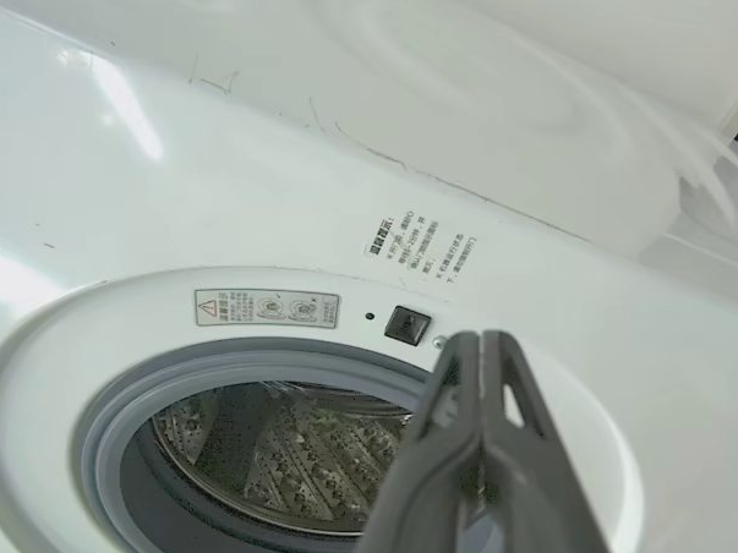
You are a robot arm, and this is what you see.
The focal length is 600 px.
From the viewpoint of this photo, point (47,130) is 30.0 cm away.
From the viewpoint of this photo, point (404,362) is 37.9 cm away.
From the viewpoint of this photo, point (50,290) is 35.2 cm away.
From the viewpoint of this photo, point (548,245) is 29.5 cm away.
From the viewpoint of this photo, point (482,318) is 32.3 cm away.
